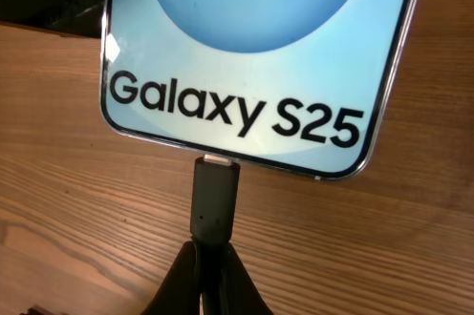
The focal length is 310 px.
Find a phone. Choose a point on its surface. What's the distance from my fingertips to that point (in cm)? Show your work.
Where the fingertips would meet: pixel (208, 256), depth ≈ 9.5 cm
Phone: pixel (251, 53), depth ≈ 6.8 cm
Forward = object depth - fingertip depth = 6.8 - 9.5 = -2.7 cm
Right of the fingertips ≈ 0.9 cm
Down from the fingertips ≈ -5.4 cm
Distance = √(forward² + right² + down²) = √((-2.7)² + 0.9² + (-5.4)²) = 6.1 cm
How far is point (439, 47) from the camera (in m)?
0.243
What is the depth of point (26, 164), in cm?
46.0
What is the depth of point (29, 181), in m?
0.460
